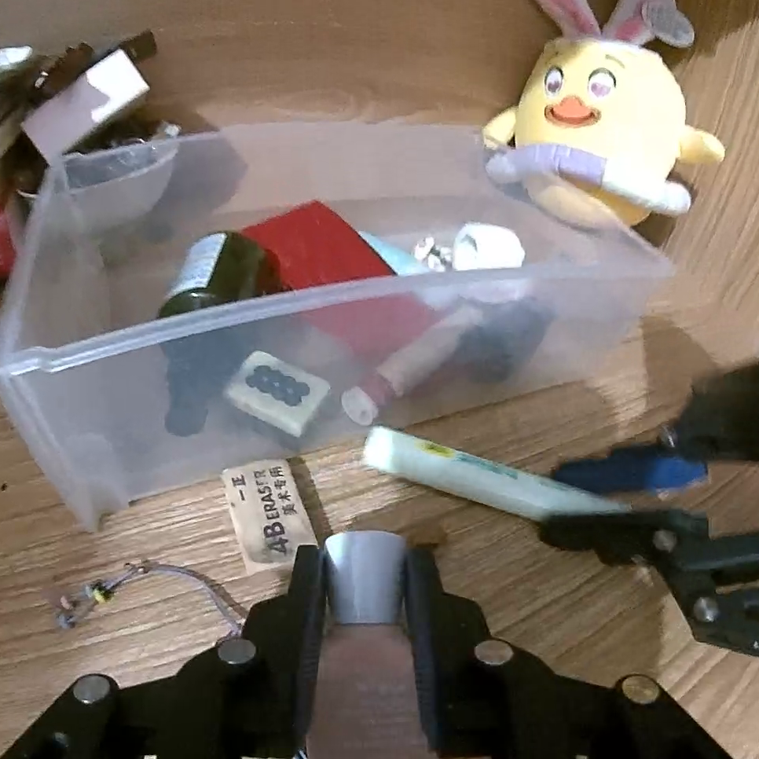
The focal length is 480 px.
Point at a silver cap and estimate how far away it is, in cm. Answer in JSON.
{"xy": [365, 584], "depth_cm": 11.2}
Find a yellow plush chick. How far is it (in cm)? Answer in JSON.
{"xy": [603, 136], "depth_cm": 27.7}
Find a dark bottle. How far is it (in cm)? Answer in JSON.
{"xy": [210, 277], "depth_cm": 16.8}
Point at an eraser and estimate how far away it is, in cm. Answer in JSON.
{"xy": [269, 517], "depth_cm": 15.2}
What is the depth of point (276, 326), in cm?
11.9
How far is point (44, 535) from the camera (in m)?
0.143
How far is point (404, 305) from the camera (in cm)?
13.3
